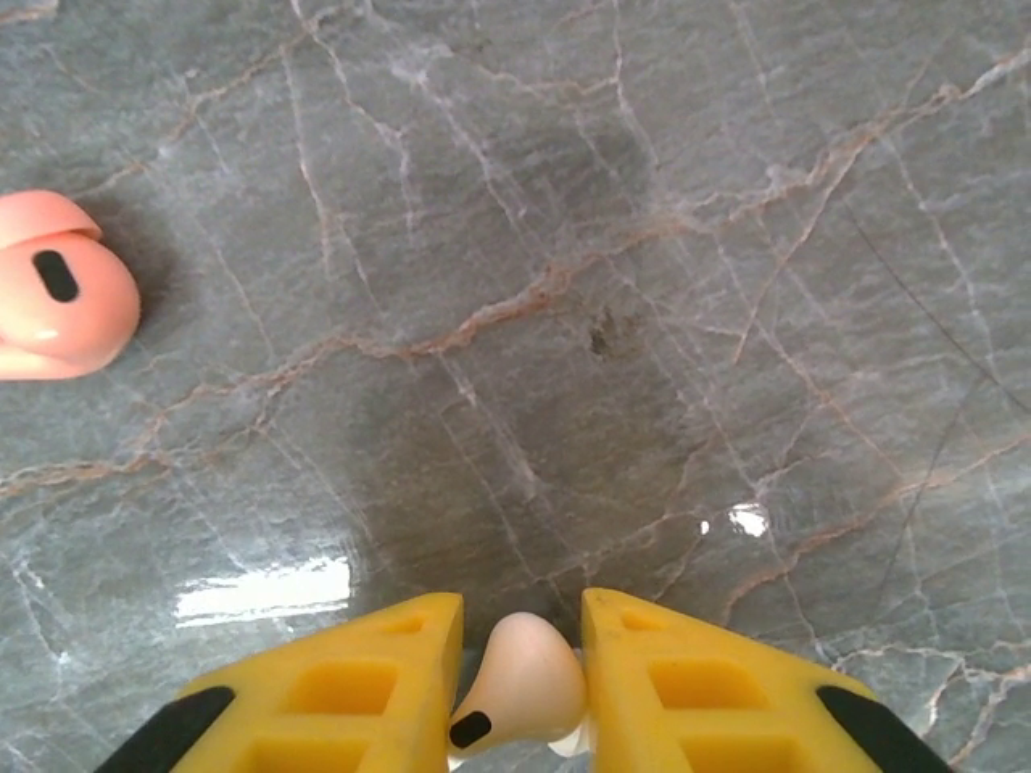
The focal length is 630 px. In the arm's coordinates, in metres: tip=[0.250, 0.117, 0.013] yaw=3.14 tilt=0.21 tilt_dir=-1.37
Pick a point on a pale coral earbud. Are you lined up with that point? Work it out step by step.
Pale coral earbud: pixel (529, 680)
Going straight down, the gripper lands at: (524, 618)
Gap right in the image: about 0.001 m
Gap up in the image: about -0.004 m
Image right, in the arm's axes = (cos(yaw), sin(yaw)) = (cos(3.14), sin(3.14)) = (-1.000, 0.002)
Image up, in the arm's axes = (-sin(yaw), cos(yaw)) = (-0.002, -1.000)
Move = gap right * image right + gap up * image up = 0.001 * (-1.000, 0.002) + (-0.004) * (-0.002, -1.000) = (-0.001, 0.004) m
Goal = tip + move = (0.250, 0.117) + (-0.001, 0.004) = (0.249, 0.121) m
Length of the move = sqrt((-0.001)^2 + 0.004^2) = 0.004 m
Lined up (within 0.02 m)? 0.004 < 0.02, so yes
